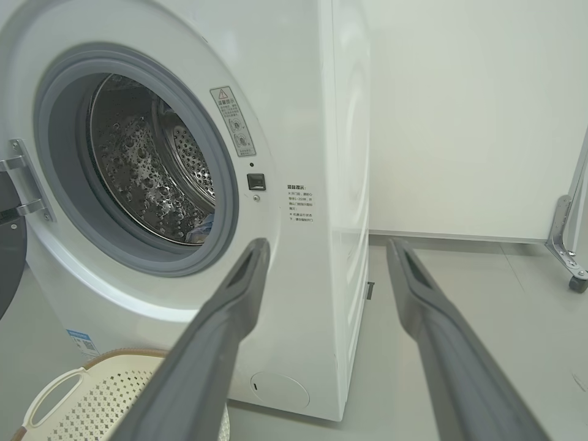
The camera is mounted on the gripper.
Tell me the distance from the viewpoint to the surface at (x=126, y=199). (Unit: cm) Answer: roughly 71.7 centimeters
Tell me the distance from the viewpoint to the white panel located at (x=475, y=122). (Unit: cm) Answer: roughly 84.1 centimeters
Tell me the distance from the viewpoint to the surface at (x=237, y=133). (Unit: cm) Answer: roughly 37.3 centimeters
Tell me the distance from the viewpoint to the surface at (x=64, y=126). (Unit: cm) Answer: roughly 49.0 centimeters
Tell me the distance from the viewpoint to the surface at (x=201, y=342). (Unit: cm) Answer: roughly 6.9 centimeters
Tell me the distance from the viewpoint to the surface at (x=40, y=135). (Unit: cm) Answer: roughly 47.4 centimeters
